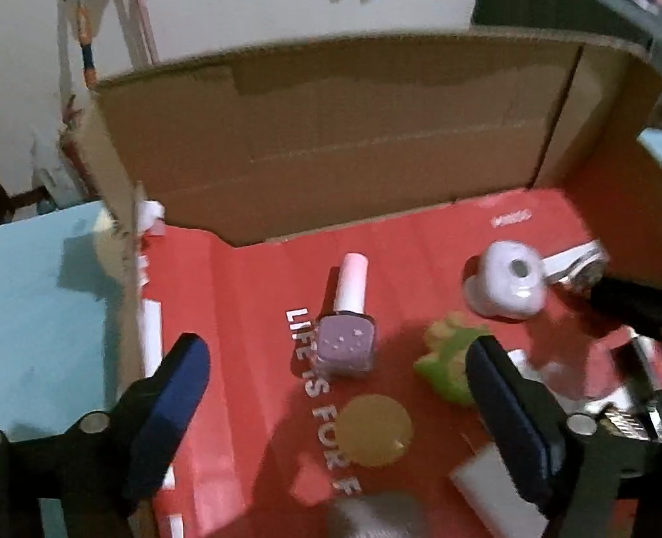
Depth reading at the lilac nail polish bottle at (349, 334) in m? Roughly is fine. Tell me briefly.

0.21 metres.

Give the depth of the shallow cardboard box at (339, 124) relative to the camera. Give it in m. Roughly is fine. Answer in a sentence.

It's 0.21 metres away.

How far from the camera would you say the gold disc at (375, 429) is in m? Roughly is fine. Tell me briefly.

Roughly 0.18 metres.

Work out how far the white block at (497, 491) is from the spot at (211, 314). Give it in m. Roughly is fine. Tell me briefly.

Best guess: 0.17 metres.

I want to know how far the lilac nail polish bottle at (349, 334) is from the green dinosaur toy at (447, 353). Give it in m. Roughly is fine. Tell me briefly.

About 0.05 metres.

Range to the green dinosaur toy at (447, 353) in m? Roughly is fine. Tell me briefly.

Around 0.19 metres.

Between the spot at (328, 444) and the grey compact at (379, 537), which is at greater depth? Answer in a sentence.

The spot at (328, 444) is deeper.

